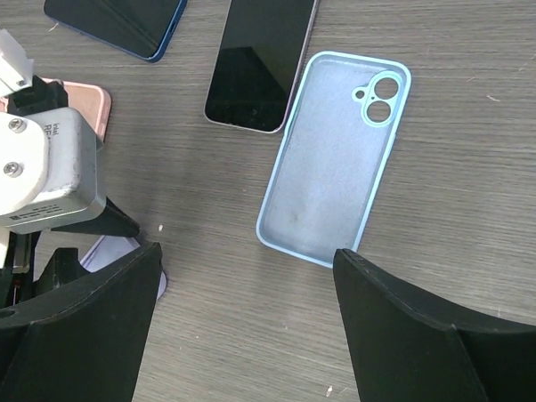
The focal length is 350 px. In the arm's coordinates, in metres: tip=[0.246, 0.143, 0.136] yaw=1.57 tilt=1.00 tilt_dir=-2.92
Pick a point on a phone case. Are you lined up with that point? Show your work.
Phone case: at (335, 150)
Going straight down, the gripper lands at: (298, 250)
Gap right in the image ≈ 0.027 m
Gap up in the image ≈ 0.073 m
Image right, in the arm's axes = (cos(yaw), sin(yaw)) = (cos(1.57), sin(1.57)) = (0.001, 1.000)
Image up, in the arm's axes = (-sin(yaw), cos(yaw)) = (-1.000, 0.001)
Move = gap right × image right + gap up × image up = 0.027 × (0.001, 1.000) + 0.073 × (-1.000, 0.001) = (-0.073, 0.027) m
Target = tip + move = (0.246, 0.143) + (-0.073, 0.027) = (0.173, 0.170) m
Distance to move = √((-0.073)² + 0.027²) = 0.078 m
Lined up (within 0.02 m)? 0.078 ≥ 0.02, so no
